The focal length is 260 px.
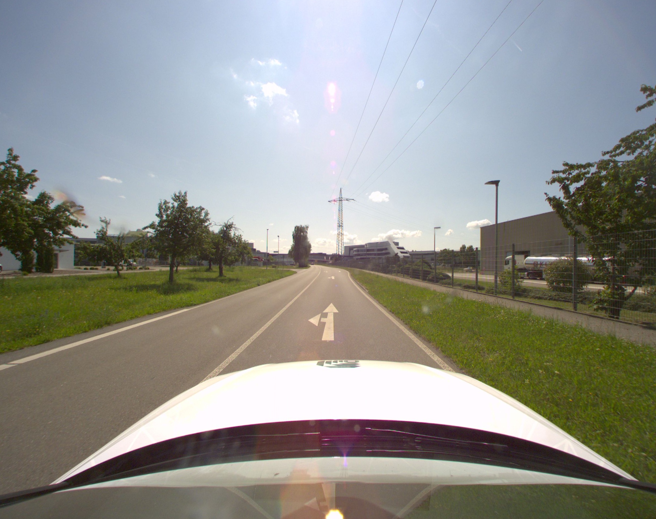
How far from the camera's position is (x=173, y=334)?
588 centimetres

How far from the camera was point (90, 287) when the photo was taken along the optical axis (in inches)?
509

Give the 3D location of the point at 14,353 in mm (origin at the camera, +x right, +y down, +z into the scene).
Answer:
(-5656, 1677, 4828)

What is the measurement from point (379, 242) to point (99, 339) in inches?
2567

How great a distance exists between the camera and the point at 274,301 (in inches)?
419

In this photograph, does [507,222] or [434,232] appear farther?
[507,222]

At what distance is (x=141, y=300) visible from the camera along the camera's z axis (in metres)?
11.4

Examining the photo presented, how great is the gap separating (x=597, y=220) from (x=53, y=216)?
23.9 metres

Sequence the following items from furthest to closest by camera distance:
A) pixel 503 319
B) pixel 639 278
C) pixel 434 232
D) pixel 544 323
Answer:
pixel 434 232 → pixel 639 278 → pixel 503 319 → pixel 544 323

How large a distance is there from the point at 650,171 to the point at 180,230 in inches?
796

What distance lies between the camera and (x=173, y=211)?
16.6 metres

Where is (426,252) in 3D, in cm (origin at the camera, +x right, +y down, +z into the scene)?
(729, -47, 1896)

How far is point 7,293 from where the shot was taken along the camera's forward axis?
1032 cm

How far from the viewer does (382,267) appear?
34.7 meters

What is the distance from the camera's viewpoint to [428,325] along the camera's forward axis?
238 inches

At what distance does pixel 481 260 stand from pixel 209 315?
1159cm

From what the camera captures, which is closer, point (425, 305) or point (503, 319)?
point (503, 319)

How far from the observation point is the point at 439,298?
9.62 m

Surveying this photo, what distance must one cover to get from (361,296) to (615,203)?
29.6 ft

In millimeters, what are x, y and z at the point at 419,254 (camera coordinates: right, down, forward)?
(7335, -408, 20577)

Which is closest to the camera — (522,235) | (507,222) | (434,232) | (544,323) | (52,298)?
(544,323)

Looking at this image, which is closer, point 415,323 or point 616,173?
point 415,323

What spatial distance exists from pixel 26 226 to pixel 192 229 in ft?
22.5
